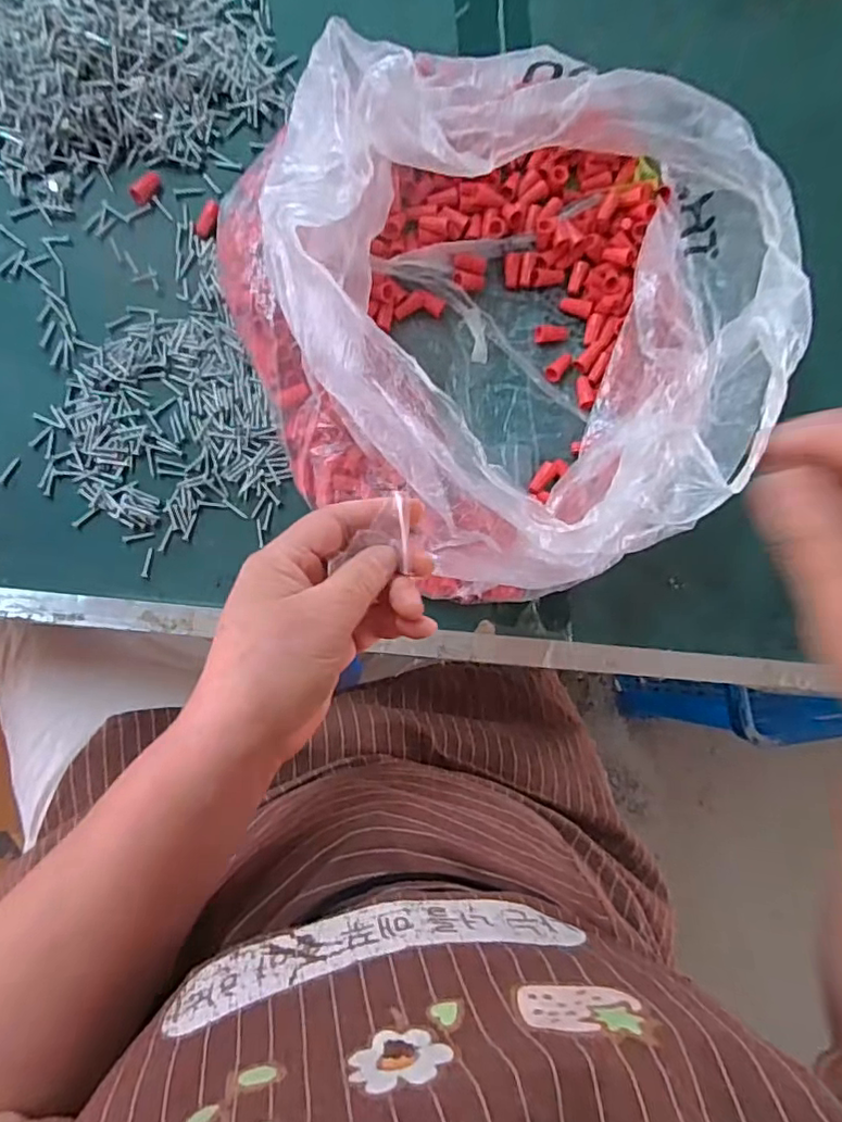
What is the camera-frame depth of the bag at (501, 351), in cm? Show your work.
Edges: (221, 288), (811, 288)
Real size across the line of sight: about 37.2 cm
Size in the image = 811 - 221 = 590 px
Focal length: about 620 px
Depth = focal length * real size / size in the image = 620 * 37.2 / 590 = 39.1 cm
